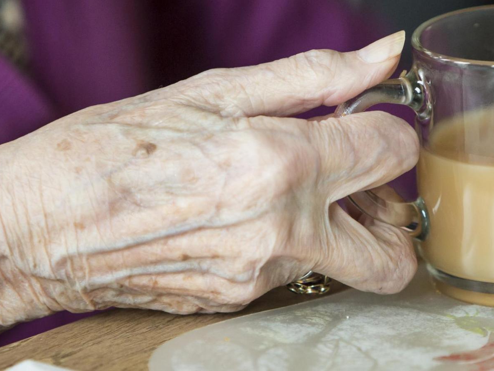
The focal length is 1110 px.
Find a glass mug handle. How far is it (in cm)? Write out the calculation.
Location: (423, 113)
Opposite edges: (391, 79), (397, 226)
Apparent size = √((397 - 391)² + (226 - 79)²) = 147 px
Physical size ≈ 5.2 cm
Depth = focal length × physical size / apparent size = 1110 × 5.2 / 147 = 39.3 cm
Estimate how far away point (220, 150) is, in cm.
36.0
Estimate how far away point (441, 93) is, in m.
0.38
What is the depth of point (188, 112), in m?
0.37
